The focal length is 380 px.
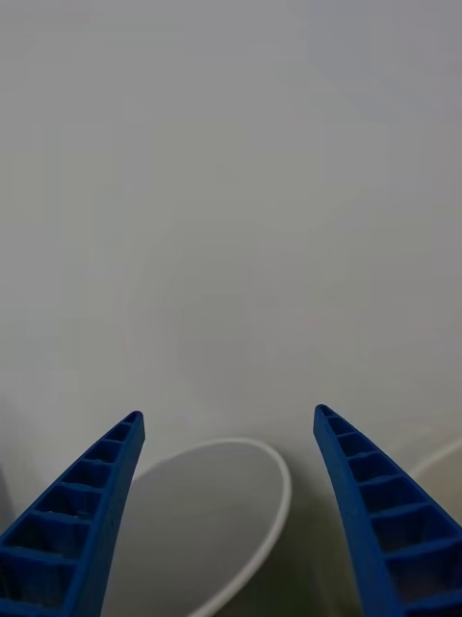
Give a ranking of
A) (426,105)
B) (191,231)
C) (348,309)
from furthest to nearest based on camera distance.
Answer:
(191,231) → (348,309) → (426,105)

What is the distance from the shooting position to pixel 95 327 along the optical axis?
0.46 m

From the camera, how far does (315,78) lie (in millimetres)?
239

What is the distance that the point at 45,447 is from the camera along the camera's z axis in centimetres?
65.9

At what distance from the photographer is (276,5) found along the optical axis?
0.777 ft

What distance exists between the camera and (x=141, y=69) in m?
0.30

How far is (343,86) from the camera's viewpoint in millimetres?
232

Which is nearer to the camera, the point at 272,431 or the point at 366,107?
the point at 366,107

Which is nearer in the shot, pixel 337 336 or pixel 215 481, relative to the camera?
pixel 337 336

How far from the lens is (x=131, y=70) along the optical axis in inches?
12.21

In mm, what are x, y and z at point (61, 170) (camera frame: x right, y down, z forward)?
(-179, -148, 398)

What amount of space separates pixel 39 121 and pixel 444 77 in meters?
0.37

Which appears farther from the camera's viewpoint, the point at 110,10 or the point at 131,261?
the point at 131,261

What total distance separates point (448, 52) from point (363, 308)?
0.15 meters

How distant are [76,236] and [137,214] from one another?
0.10 m

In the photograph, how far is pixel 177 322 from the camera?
1.237ft

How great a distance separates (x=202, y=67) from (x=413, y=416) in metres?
0.30

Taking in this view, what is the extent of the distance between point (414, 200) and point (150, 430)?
38.5 cm

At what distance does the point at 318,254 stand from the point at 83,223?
0.864ft

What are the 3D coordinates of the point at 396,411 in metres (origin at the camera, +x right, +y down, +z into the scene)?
(0.125, 0.077, 0.283)

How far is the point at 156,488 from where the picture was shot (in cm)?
37.3

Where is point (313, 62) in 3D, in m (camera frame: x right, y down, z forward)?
(0.053, -0.156, 0.237)

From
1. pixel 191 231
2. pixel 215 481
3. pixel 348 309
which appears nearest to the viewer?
pixel 348 309
